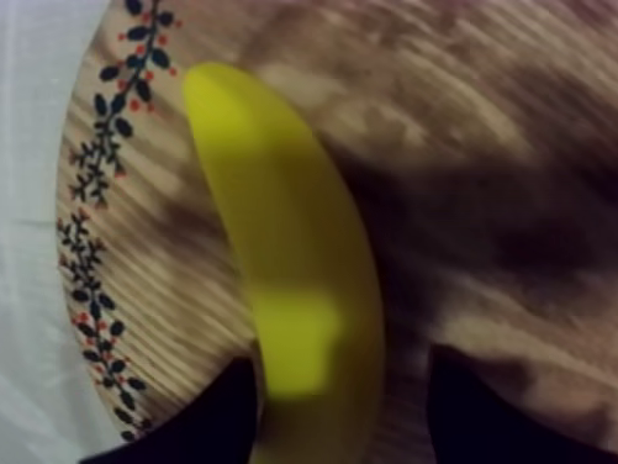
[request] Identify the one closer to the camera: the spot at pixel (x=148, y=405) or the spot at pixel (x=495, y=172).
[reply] the spot at pixel (x=495, y=172)
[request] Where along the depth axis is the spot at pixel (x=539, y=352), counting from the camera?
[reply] 13.7cm
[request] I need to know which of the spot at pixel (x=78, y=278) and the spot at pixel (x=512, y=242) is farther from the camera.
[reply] the spot at pixel (x=78, y=278)
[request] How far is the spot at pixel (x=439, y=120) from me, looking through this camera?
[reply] 13.0cm
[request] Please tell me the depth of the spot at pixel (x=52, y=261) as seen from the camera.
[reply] 19.0cm
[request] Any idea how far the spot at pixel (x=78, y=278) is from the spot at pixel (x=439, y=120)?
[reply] 14.6cm
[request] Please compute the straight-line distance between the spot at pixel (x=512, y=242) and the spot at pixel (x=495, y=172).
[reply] 2.2cm
